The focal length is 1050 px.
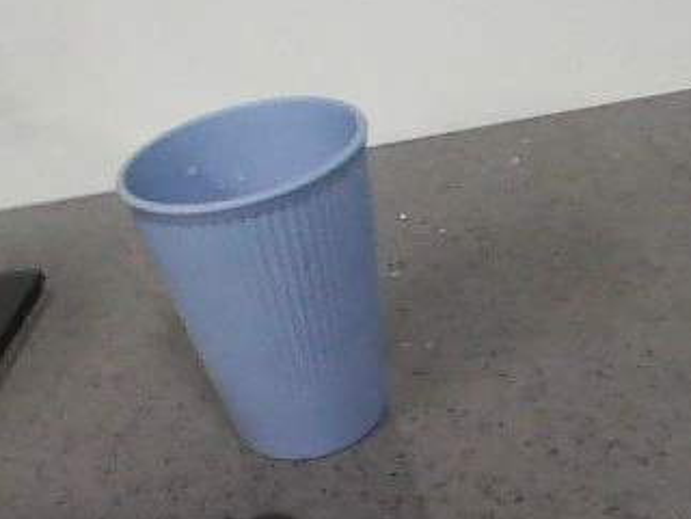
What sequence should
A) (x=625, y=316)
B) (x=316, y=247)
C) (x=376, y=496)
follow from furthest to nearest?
(x=625, y=316)
(x=376, y=496)
(x=316, y=247)

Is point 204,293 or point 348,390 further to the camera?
point 348,390

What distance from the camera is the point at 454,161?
54.3cm

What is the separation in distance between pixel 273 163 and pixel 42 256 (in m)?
0.220

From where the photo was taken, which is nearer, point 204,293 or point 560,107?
point 204,293

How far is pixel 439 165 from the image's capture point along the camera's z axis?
541 millimetres

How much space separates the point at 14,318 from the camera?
18.92 inches

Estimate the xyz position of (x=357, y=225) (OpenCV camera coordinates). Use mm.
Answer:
(3, -10, 323)

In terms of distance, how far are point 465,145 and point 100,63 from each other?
20.2 cm

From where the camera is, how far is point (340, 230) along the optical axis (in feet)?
1.033

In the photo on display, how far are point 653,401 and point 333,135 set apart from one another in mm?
136

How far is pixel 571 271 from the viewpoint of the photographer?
0.435m

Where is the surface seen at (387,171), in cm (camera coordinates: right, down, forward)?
(2.1, -4.5, 54.7)

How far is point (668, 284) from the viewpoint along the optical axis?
414 mm

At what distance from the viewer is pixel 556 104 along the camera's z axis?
574 mm

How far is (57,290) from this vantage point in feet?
1.670

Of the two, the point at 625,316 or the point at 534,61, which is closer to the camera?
the point at 625,316

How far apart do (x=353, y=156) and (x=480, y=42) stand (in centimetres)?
26.8

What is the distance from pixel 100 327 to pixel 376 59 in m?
0.207

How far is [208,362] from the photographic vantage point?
34.6cm

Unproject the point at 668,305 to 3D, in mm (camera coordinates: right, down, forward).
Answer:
(117, 17, 401)

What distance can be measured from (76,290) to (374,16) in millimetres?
207

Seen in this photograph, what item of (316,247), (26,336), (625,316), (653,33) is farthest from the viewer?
(653,33)
